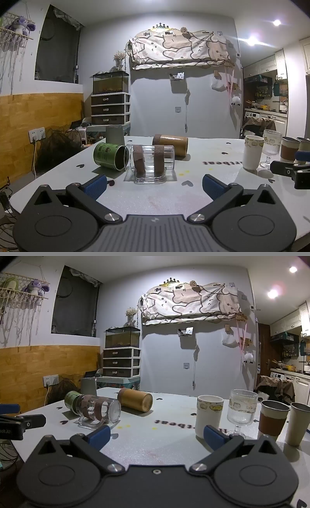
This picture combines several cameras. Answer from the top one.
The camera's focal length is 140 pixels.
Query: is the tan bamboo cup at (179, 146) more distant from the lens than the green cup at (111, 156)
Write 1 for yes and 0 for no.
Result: 1
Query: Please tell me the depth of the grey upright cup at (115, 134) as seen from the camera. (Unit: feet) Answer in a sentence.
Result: It's 1.6 feet away.
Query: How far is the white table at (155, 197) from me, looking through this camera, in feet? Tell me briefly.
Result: 1.0 feet.
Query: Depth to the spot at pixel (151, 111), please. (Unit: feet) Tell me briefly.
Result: 4.5 feet.
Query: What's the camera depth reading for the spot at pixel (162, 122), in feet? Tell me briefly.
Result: 4.6 feet from the camera.
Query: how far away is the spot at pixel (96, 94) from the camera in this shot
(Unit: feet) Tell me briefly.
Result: Around 4.0 feet.
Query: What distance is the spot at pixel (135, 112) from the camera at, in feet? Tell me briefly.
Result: 4.6 feet, roughly.
